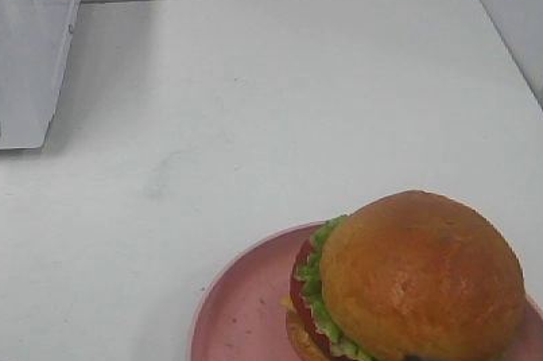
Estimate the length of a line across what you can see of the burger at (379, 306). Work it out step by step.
Actual span ~ 12.5 cm
Edge pixels: (292, 344), (510, 250)
Span in the image = sqrt((510 - 292)**2 + (344 - 250)**2) = 237 px
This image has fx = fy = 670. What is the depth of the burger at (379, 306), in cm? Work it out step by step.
Distance = focal length * actual span / span in the image = 670 * 12.5 / 237 = 35.3 cm
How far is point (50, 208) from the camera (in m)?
0.504
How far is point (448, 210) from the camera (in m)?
0.345
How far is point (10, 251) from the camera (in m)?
0.477
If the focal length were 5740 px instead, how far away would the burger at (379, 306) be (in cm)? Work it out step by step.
Distance = focal length * actual span / span in the image = 5740 * 12.5 / 237 = 302.7 cm
